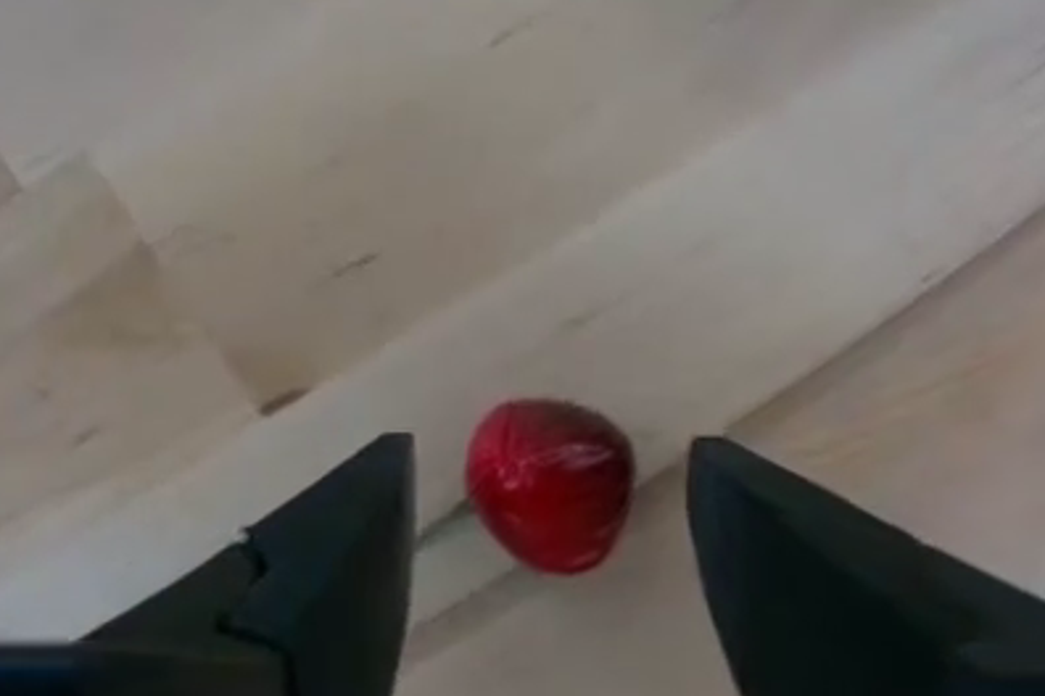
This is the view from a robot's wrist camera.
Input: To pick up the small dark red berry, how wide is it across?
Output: 24 mm
